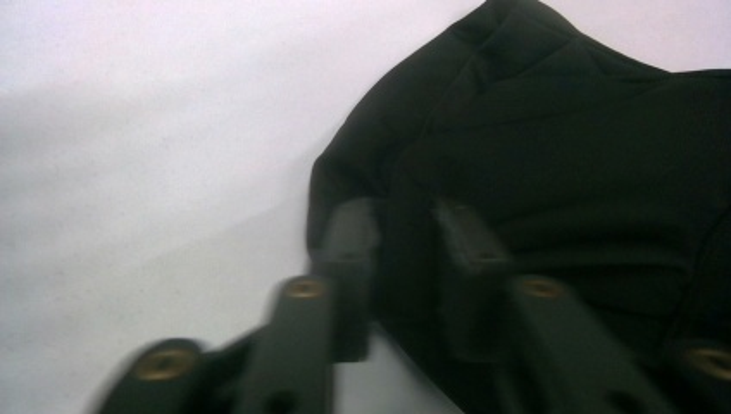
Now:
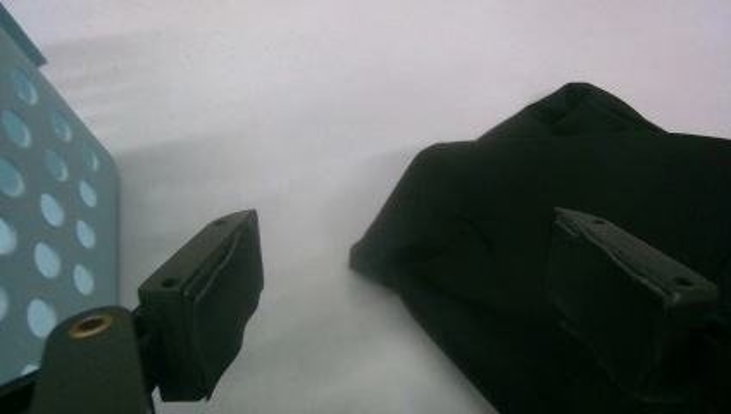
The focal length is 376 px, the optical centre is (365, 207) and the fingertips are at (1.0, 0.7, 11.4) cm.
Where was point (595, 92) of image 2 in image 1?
[523, 1]
